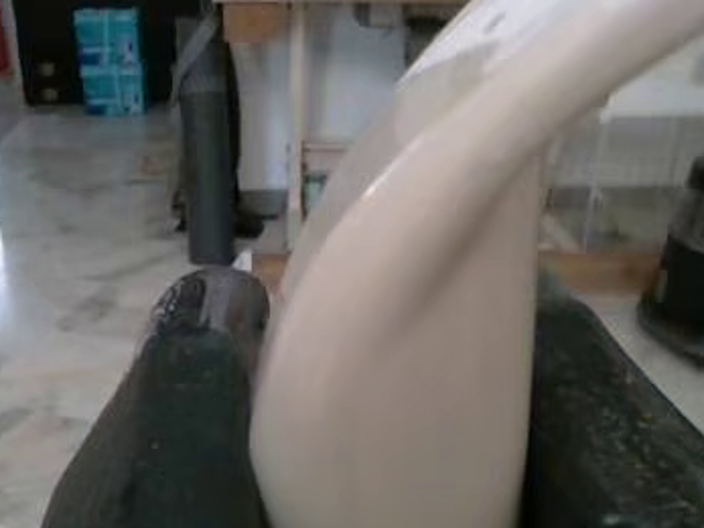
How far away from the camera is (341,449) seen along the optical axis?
0.187 ft

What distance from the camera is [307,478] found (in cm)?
5.8

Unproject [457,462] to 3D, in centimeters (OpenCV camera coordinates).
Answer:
(0.7, 1.4, 5.8)

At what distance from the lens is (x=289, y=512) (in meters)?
0.06

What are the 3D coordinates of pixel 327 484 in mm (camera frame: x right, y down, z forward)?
(-2, 16, 58)

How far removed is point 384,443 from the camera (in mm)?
57

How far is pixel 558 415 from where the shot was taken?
0.214 ft

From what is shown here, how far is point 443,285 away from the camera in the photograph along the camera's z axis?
0.06 m

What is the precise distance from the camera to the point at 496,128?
0.06m

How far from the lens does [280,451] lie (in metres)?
0.06

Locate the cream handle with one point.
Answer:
[406, 439]
